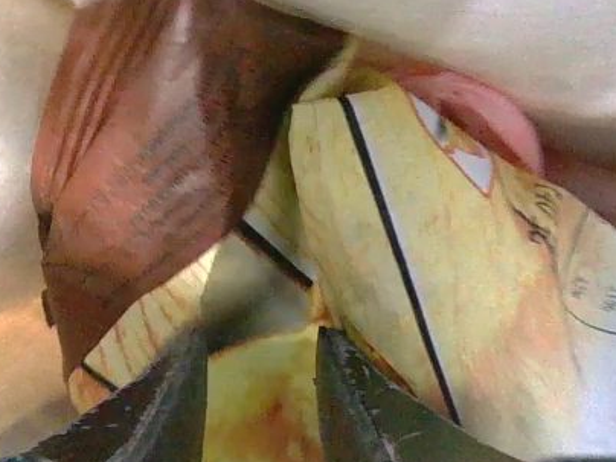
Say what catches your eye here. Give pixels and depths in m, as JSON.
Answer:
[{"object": "brown-and-yellow packet", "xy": [433, 276], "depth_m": 0.111}]

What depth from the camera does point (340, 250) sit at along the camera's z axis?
117 millimetres

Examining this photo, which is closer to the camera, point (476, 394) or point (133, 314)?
point (476, 394)

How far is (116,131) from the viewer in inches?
4.87

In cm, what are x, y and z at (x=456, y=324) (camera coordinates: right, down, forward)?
(2.4, 1.6, 11.0)

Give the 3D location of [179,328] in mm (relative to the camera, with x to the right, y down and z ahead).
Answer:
(-28, 21, 137)

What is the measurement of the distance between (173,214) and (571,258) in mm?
75

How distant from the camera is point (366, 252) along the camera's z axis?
0.372ft

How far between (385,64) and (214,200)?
0.041 metres

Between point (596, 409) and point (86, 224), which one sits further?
point (86, 224)

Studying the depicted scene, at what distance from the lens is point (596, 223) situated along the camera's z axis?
0.129 metres

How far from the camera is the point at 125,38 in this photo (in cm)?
11.9

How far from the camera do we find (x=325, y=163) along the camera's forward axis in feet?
0.380

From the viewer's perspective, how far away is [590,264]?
0.123 m

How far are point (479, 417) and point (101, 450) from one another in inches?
2.41

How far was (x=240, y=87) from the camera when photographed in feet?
0.394

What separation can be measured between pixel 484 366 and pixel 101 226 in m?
0.078

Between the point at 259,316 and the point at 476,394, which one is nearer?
the point at 476,394
